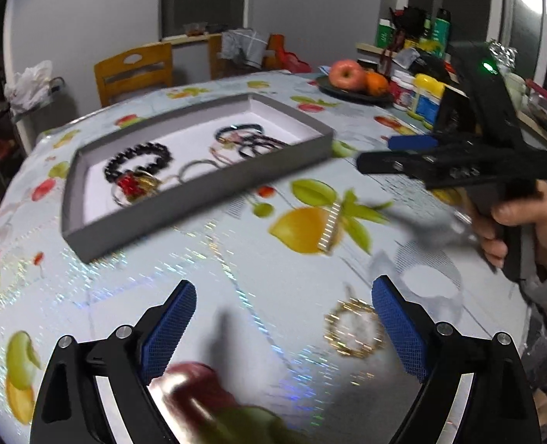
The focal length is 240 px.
<question>How far from the camera would you say pixel [373, 254] is?</question>
<answer>0.178 metres</answer>
<question>What depth would a depth sensor at the camera report for pixel [383, 360]?</question>
<answer>0.118 metres</answer>
<question>Tell me the distance from the viewpoint to pixel [246, 203].</question>
<answer>0.218 metres</answer>
<question>Judging from the image, how far is pixel [383, 360] from pixel [246, 203]?</question>
<answer>0.171 metres</answer>
<question>Can you tell how far pixel [243, 308] is from the camera?</question>
<answer>0.146 metres</answer>
<question>Work out how far pixel [417, 121] is from the camera's viewpoint.</question>
<answer>0.438 metres</answer>
<question>In this picture, how far from the camera is pixel [103, 125]?</question>
<answer>0.383 metres</answer>
